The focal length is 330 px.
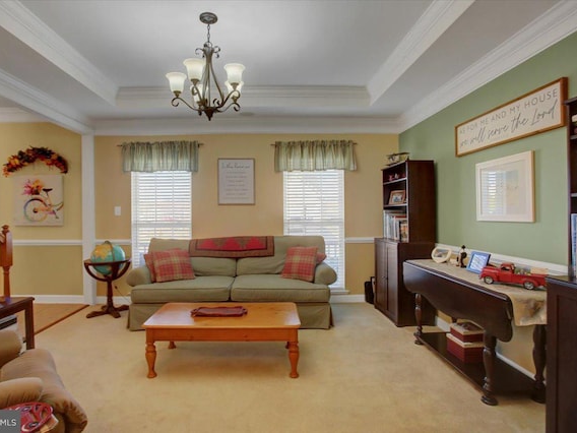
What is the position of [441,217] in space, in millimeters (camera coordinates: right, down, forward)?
(1658, 5, 3618)

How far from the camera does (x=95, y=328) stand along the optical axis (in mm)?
3483

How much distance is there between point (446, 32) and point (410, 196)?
172 cm

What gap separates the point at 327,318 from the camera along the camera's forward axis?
3515 millimetres

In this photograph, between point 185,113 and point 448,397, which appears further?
point 185,113

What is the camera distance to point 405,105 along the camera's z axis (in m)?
4.03

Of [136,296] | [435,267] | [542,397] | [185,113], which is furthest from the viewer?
[185,113]

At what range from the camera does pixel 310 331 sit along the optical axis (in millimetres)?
3432

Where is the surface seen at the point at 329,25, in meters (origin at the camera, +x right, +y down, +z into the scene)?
(0.33, -1.55, 2.66)

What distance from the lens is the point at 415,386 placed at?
2.38 metres

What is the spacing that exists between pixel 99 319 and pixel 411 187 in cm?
393

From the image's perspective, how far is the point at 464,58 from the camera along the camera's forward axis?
2.80 m

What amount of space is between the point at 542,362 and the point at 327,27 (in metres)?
2.89

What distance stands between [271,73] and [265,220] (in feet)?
6.23

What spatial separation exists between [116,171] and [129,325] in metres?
2.19

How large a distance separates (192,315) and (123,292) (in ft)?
7.60

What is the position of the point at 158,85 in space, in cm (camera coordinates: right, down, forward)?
(-154, -155, 381)

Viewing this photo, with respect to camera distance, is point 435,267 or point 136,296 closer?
point 435,267

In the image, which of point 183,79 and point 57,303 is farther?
point 57,303

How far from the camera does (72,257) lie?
445cm

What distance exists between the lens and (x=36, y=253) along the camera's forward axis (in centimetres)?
443

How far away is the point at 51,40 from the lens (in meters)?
2.61

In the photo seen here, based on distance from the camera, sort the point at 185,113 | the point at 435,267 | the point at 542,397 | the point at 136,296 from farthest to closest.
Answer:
the point at 185,113 → the point at 136,296 → the point at 435,267 → the point at 542,397
